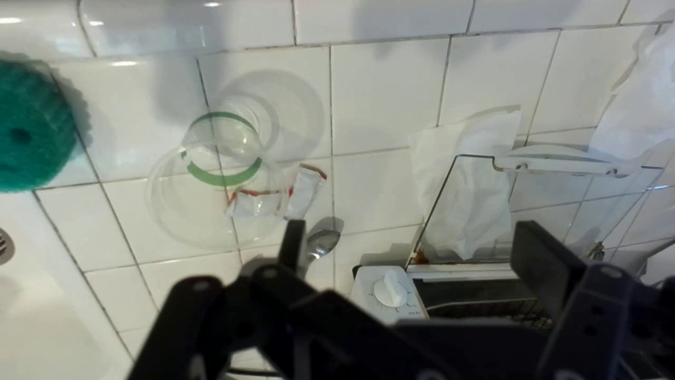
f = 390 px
Compare the depth of pixel (162, 20) and the spoon at (322, 243); which is closer to the camera? pixel (162, 20)
What distance is there between the spoon at (322, 243) and the green scrubber at (31, 126)? about 27.7 centimeters
What's the depth to pixel (348, 198)? about 43.3 centimeters
Estimate depth: the green scrubber at (31, 126). about 28.6 centimeters
Which lies at the greater depth: pixel (70, 323) or pixel (222, 100)? pixel (70, 323)
Estimate the real-world distance between pixel (348, 198) and pixel (222, 100). about 17.1 centimeters
